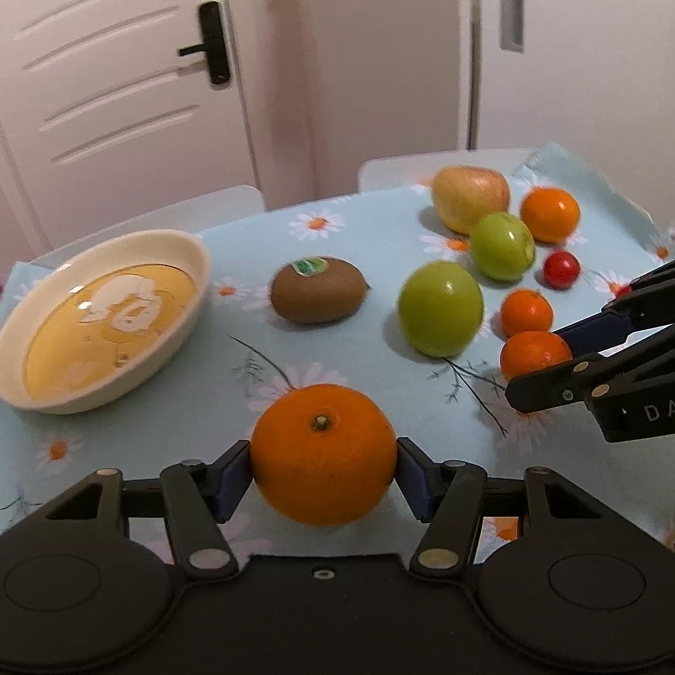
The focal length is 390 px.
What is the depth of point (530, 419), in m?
0.193
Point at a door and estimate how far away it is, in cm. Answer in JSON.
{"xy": [96, 104], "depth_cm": 80.1}
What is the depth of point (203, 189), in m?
1.127
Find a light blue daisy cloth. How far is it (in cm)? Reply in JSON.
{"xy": [205, 395], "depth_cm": 22.7}
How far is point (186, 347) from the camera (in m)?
0.257
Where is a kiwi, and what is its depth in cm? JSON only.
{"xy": [318, 295], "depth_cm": 23.7}
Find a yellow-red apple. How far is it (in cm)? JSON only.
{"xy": [471, 199], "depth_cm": 28.6}
